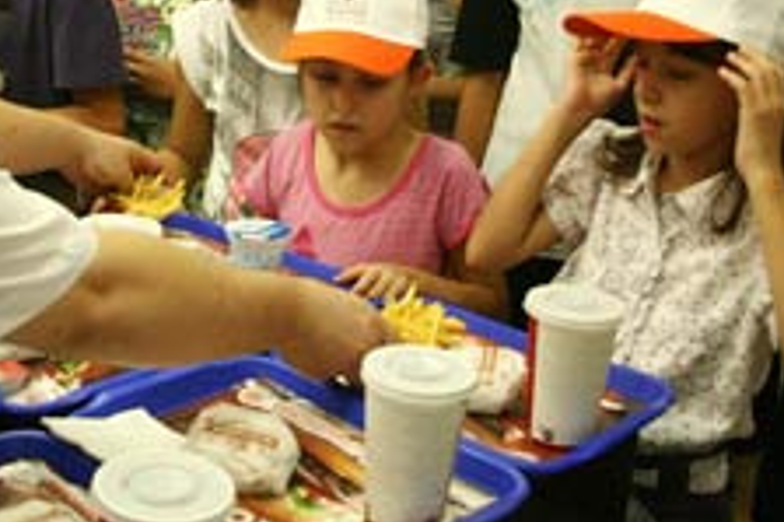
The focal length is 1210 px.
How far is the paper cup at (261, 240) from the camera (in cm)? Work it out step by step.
Edge pixels: (225, 238), (291, 238)
True size ~ 8.9 cm
Size in pixels = 291 - 225 = 66 px
Distance from the camera = focal length * true size / size in pixels = 1210 * 8.9 / 66 = 163.2 cm
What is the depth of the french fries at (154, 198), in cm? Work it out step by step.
Edge pixels: (114, 200), (184, 200)
True size ~ 11.4 cm
Size in pixels = 184 - 114 = 70 px
Distance from the camera = focal length * true size / size in pixels = 1210 * 11.4 / 70 = 197.1 cm
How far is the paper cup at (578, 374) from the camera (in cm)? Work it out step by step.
Edge pixels: (571, 282), (576, 446)
True size ~ 17.5 cm
Size in pixels = sqrt((576 - 571)**2 + (446 - 282)**2) = 164 px
Distance from the camera = focal length * true size / size in pixels = 1210 * 17.5 / 164 = 129.1 cm
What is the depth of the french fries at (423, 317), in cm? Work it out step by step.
Edge pixels: (384, 302), (462, 341)
True size ~ 10.8 cm
Size in pixels = sqrt((462 - 384)**2 + (341 - 302)**2) = 87 px
Distance from the camera = focal length * true size / size in pixels = 1210 * 10.8 / 87 = 150.2 cm
